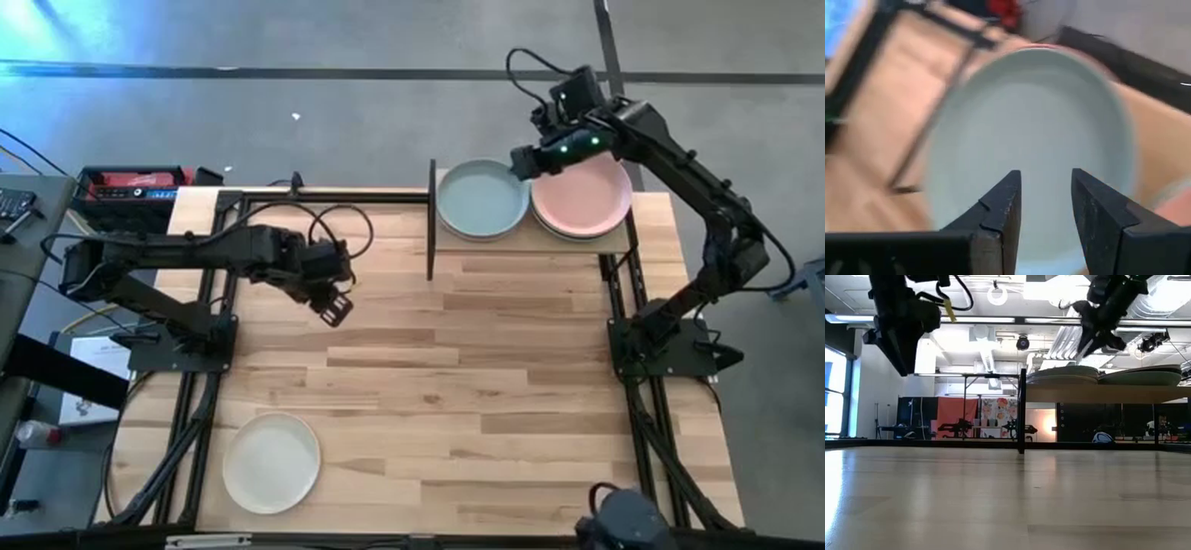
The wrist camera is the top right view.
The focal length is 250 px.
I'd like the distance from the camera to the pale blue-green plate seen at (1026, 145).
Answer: About 20.5 cm.
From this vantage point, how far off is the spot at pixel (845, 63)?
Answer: About 64.2 cm.
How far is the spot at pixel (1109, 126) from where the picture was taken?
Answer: About 16.1 cm.
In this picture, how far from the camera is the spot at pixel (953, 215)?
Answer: About 22.4 cm.
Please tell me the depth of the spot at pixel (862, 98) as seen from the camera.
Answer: About 60.9 cm.
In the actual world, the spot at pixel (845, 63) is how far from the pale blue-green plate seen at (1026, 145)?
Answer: About 63.9 cm.
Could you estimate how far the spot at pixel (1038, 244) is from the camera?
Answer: About 17.9 cm.
